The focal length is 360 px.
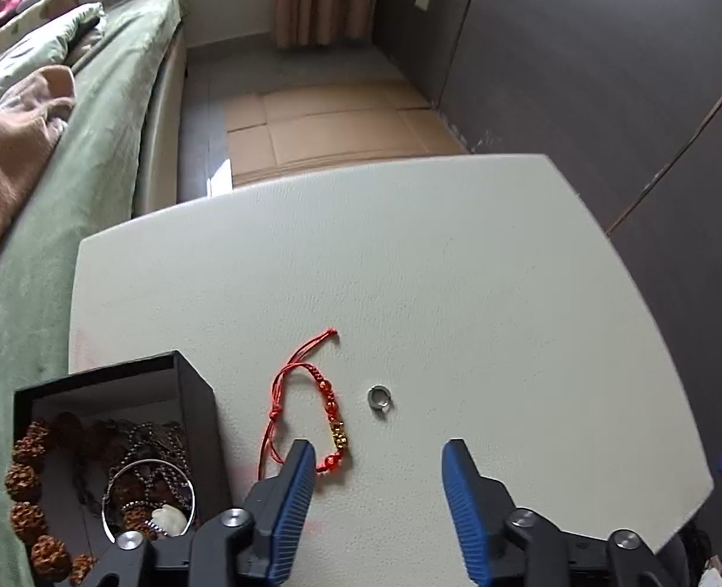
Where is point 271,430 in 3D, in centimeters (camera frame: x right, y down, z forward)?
(-4.7, 6.9, 17.4)

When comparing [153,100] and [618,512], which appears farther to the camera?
[153,100]

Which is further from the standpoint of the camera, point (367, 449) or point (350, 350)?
point (350, 350)

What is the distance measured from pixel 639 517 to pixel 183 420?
0.913 ft

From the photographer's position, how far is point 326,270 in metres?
0.230

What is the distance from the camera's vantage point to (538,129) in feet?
2.358

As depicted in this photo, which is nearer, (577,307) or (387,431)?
(387,431)

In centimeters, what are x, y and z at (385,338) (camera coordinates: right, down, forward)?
(1.4, 2.6, 21.1)

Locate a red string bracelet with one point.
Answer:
(309,405)

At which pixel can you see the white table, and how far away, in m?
(433,276), 0.236 m

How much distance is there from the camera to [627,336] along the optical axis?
8.89 inches

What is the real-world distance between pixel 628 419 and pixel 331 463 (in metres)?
0.206

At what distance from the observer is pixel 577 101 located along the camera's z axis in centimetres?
58.3

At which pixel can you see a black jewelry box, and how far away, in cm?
(197, 393), 14.9 cm

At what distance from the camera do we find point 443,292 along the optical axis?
0.230 metres

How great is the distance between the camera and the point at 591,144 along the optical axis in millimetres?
589

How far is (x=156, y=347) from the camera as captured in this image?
0.194 metres

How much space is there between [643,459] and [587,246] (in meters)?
0.179

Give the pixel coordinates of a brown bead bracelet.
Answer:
(27, 493)

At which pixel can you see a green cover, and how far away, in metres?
[103, 140], 0.324 metres

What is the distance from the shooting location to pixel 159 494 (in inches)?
5.23

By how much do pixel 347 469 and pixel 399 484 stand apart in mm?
28

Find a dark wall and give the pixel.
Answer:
[638,93]
